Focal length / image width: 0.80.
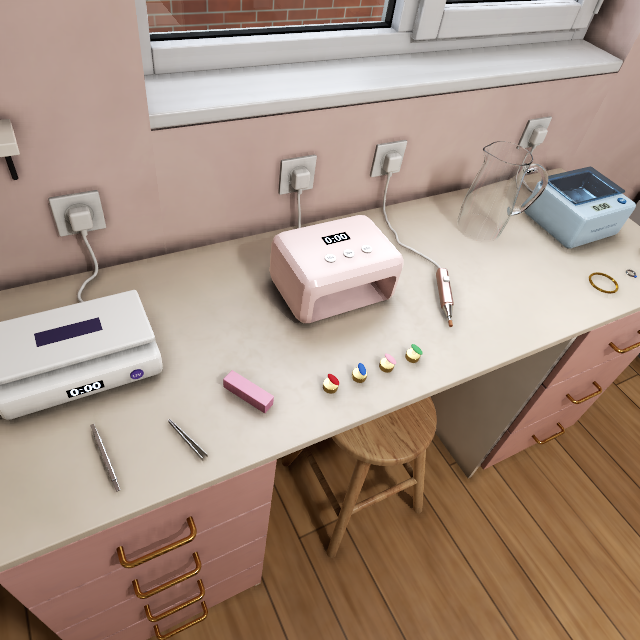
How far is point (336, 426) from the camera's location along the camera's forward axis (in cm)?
87.3

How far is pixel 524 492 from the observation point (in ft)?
5.55

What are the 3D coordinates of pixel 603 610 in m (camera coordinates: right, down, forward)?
(0.806, 0.826, 1.475)

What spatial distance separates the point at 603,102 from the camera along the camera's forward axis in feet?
4.83

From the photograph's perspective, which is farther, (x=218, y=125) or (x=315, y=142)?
(x=315, y=142)

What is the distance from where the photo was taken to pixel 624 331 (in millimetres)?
1265

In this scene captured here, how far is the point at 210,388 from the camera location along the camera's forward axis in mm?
892

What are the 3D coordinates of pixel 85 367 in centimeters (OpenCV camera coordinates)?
(-37.3, 7.5, 82.5)

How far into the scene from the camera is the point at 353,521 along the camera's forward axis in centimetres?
155.8

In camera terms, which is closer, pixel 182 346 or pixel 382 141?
pixel 182 346

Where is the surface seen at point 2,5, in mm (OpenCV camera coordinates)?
(-427, -423, 699)

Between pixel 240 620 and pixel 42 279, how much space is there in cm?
98.0

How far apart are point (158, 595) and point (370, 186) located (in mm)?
1014

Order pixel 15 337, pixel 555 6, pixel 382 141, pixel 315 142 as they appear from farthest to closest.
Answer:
pixel 555 6, pixel 382 141, pixel 315 142, pixel 15 337

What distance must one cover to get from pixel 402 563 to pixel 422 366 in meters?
0.80

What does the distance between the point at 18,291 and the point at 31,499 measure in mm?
431

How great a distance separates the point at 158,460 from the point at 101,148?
0.54m

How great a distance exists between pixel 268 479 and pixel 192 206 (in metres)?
0.57

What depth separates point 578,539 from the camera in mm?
1607

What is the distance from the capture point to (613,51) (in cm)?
140.6

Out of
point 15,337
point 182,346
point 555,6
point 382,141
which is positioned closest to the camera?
point 15,337

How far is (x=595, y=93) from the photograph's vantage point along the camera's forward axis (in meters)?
1.43

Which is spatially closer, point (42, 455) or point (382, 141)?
point (42, 455)
